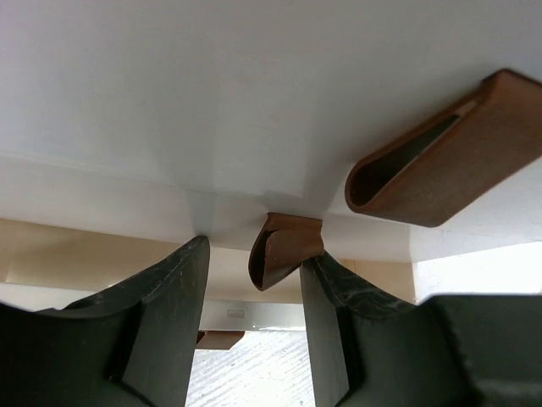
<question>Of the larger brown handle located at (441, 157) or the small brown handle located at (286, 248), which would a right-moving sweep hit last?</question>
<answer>the larger brown handle</answer>
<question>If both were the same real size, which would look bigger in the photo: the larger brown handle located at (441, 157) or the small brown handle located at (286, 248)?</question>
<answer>the larger brown handle</answer>
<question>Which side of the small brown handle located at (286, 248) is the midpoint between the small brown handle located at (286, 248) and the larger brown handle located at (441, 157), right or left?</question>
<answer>right</answer>
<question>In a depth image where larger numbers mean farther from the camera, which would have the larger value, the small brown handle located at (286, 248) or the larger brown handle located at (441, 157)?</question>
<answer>the small brown handle</answer>
